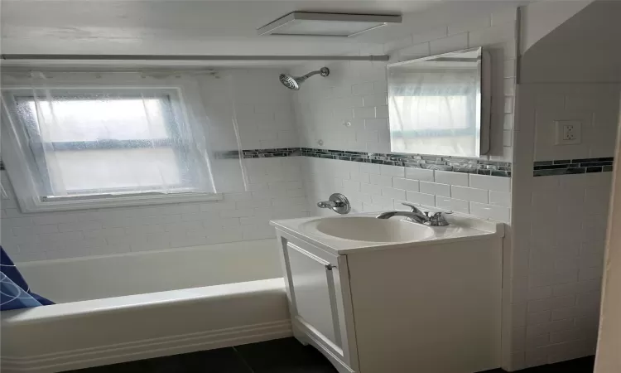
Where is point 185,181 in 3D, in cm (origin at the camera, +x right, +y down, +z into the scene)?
(-93, -4, 331)

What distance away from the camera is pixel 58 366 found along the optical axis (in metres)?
2.22

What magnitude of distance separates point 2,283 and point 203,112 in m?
1.65

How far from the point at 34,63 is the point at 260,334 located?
214 centimetres

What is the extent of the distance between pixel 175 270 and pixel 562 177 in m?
2.68

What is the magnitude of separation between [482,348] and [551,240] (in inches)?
22.4

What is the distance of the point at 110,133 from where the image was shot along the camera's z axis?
122 inches

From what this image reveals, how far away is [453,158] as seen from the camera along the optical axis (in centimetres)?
205

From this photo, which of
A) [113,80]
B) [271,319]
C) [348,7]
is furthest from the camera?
[113,80]

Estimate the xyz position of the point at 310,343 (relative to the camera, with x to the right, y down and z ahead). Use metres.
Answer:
(0.00, 0.81, 2.28)

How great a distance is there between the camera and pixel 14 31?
1756 mm

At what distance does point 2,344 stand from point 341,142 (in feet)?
7.07

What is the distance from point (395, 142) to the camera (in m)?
2.36

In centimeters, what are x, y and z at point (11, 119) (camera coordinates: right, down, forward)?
(-198, -44, 292)

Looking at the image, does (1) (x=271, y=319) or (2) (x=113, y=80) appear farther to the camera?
(2) (x=113, y=80)

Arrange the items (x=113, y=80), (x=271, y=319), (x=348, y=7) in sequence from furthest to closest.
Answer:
(x=113, y=80), (x=271, y=319), (x=348, y=7)

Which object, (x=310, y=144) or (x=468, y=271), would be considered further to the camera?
(x=310, y=144)

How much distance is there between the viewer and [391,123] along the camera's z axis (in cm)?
237

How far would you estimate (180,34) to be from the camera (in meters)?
1.98

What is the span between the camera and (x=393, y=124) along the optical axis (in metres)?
2.35

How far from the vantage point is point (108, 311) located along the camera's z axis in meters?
2.21

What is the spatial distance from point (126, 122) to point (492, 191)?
96.8 inches
